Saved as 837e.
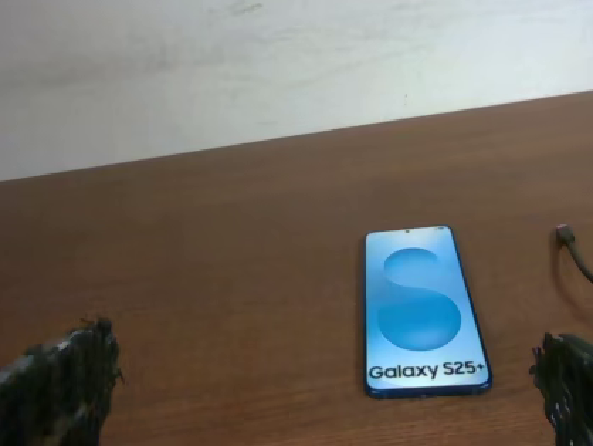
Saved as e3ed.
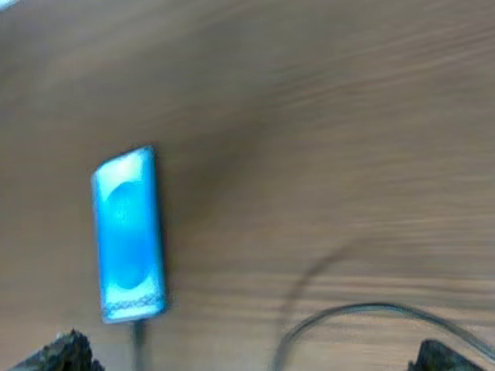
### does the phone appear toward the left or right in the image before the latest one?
Right.

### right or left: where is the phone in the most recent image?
Left.

